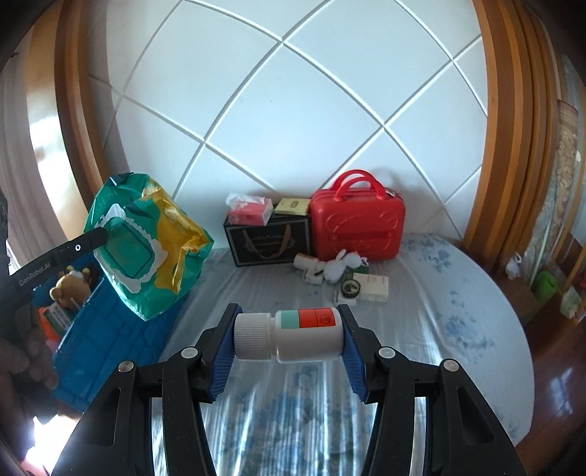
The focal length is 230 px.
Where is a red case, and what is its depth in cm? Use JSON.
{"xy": [363, 220], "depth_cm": 63.6}
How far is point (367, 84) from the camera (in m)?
0.529
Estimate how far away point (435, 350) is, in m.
0.447
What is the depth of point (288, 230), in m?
0.707
